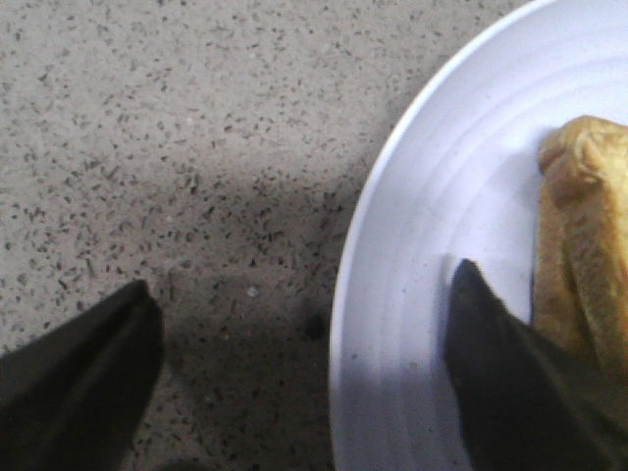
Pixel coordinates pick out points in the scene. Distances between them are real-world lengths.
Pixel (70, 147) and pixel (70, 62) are 3 cm apart.
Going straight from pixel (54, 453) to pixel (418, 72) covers 14 cm.
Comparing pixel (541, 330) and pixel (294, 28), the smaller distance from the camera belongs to pixel (541, 330).
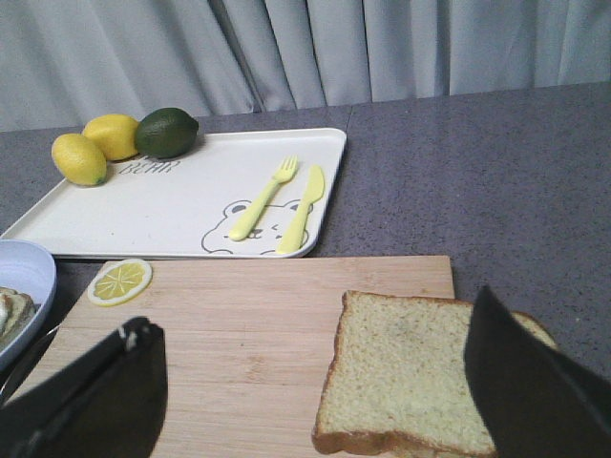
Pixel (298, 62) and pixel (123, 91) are 31 cm apart.
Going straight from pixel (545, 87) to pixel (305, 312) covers 51 cm.
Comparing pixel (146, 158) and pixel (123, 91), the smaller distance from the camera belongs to pixel (146, 158).
